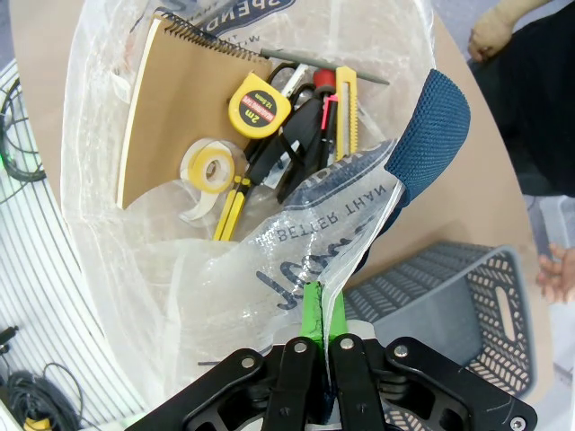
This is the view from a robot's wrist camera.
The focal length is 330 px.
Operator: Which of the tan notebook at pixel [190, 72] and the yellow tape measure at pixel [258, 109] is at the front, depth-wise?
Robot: the tan notebook
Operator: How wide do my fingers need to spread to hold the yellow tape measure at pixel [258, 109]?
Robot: 0.057 m
